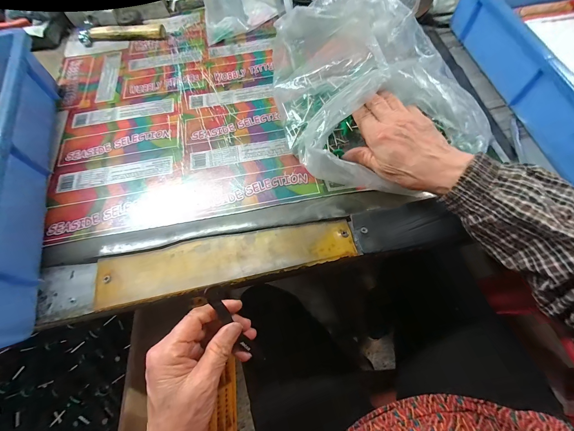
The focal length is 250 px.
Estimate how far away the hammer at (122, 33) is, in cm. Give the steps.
Edge pixels: (77, 34), (167, 34)
Actual size across the view: about 16.7 cm
Apparent size = 167 - 77 = 90 px
Depth = focal length * actual size / apparent size = 250 * 16.7 / 90 = 46.4 cm
